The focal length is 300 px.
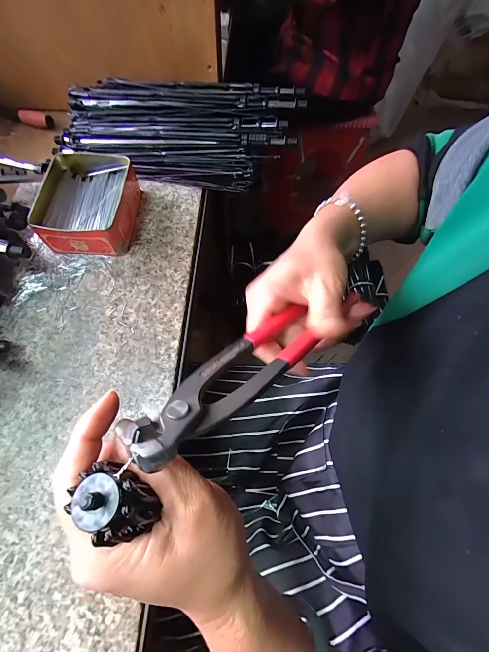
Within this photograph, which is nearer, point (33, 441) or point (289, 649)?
point (289, 649)

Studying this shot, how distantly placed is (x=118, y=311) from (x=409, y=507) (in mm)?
327

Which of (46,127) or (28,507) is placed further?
(46,127)

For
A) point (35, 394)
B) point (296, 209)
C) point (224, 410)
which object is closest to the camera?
point (224, 410)

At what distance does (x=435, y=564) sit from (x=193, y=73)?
63.2 centimetres

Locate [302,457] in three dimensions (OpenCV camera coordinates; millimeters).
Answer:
(75, 169, 379)

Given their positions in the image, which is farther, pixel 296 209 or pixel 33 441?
pixel 296 209

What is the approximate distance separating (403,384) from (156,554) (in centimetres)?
21.7

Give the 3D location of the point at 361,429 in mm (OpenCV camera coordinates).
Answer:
(115, 102, 292)

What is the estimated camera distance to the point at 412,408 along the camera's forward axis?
0.230 metres

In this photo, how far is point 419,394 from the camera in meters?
0.229

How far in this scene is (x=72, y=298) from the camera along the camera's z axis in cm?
34.8

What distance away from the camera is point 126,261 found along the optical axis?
370 mm

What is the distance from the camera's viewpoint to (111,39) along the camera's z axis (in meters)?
0.437

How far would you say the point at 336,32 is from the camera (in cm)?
59.2

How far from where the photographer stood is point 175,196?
41.1cm

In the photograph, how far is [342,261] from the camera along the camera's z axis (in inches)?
8.53

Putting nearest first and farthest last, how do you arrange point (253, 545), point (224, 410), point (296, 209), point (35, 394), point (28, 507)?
point (224, 410)
point (28, 507)
point (35, 394)
point (253, 545)
point (296, 209)

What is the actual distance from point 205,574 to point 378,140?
1.942 meters

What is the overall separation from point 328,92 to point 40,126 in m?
0.781

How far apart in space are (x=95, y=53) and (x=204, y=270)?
58.2 cm

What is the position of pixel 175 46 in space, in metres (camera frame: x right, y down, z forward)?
(-0.099, -0.403, 0.427)

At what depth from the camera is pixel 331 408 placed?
0.381 metres
